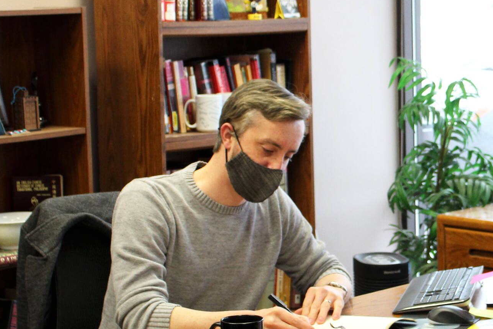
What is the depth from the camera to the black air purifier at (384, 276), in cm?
350.0
